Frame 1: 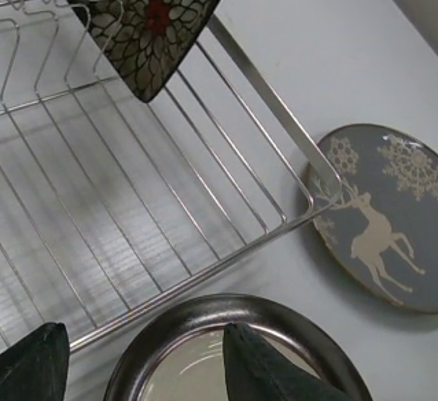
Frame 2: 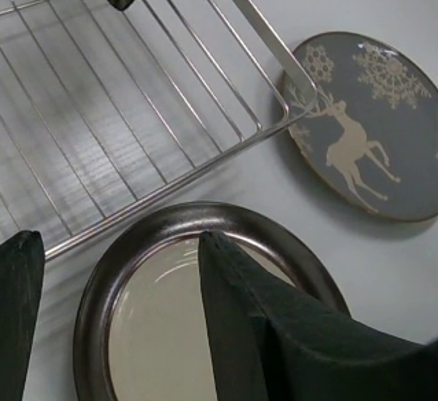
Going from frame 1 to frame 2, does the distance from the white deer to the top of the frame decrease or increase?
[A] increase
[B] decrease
[B]
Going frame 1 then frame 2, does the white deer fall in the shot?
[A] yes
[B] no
[B]
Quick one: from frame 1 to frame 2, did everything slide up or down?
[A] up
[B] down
[A]
